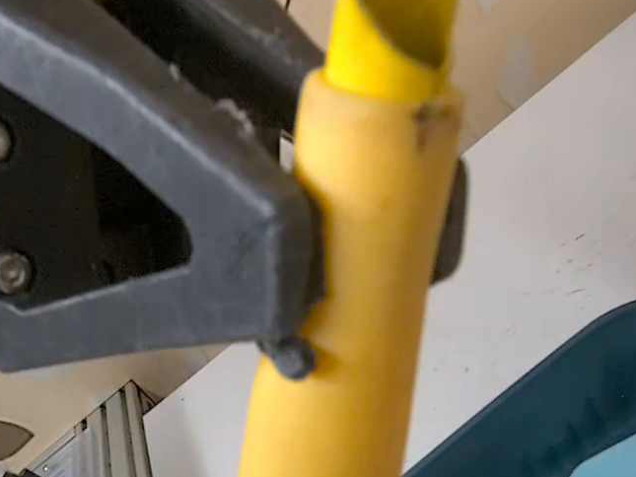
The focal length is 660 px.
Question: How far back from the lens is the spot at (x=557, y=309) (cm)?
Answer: That's 49 cm.

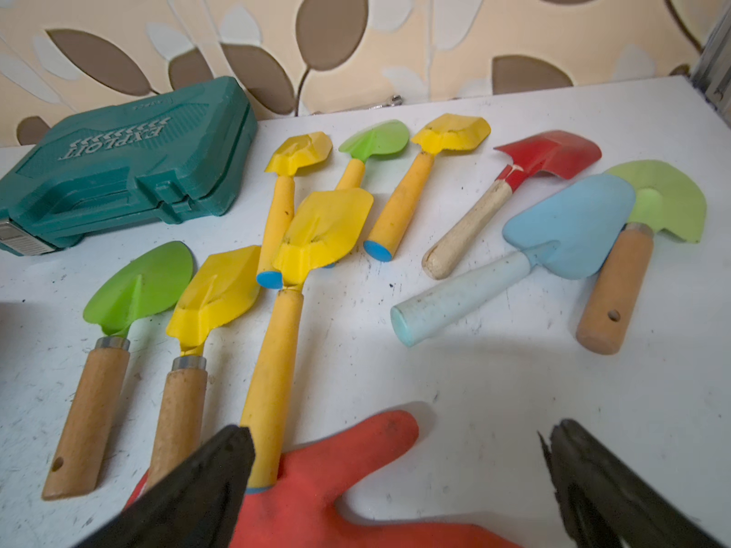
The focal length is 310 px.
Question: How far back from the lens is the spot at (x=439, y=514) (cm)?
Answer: That's 15 cm.

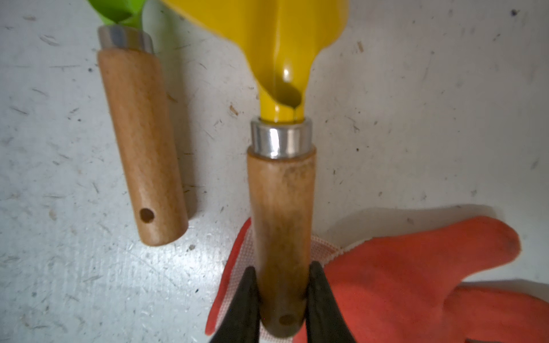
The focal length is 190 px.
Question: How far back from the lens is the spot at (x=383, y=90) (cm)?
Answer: That's 11 cm.

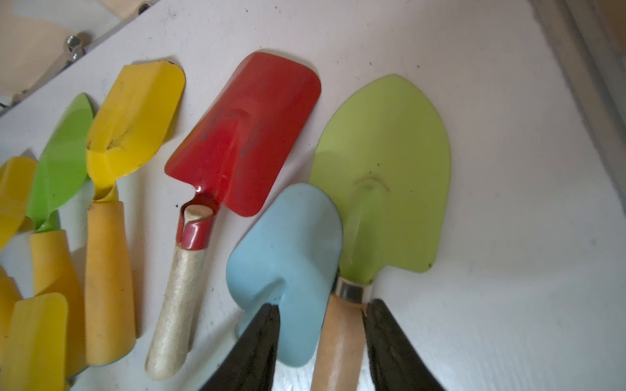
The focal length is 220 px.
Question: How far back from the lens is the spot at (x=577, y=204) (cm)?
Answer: That's 10 cm.

